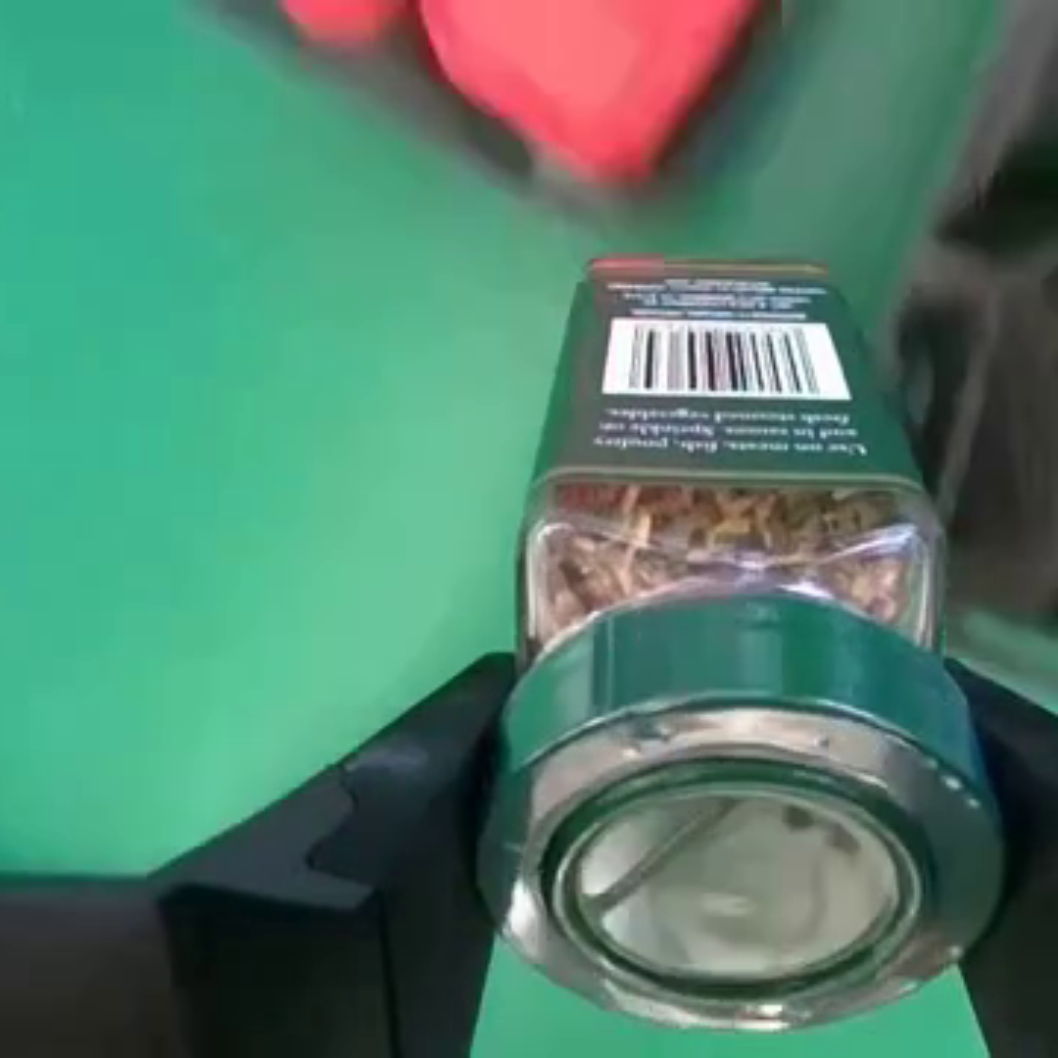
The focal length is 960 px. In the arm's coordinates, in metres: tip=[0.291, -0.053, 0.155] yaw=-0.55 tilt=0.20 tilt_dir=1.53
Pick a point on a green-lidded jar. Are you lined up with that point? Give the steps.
Green-lidded jar: pixel (742, 871)
Where the gripper would land: (690, 706)
Error right in the image: about 0.005 m
Error up in the image: about -0.002 m
Image right, in the arm's axes = (cos(yaw), sin(yaw)) = (cos(-0.55), sin(-0.55)) = (0.853, -0.523)
Image up, in the arm's axes = (-sin(yaw), cos(yaw)) = (0.523, 0.853)
Move = error right * image right + error up * image up = 0.005 * (0.853, -0.523) + (-0.002) * (0.523, 0.853) = (0.003, -0.004) m
New position = tip + move = (0.291, -0.053) + (0.003, -0.004) = (0.294, -0.057) m
Distance to move = sqrt(0.003^2 + (-0.004)^2) = 0.005 m
Lined up (within 0.02 m)? 0.005 < 0.02, so yes
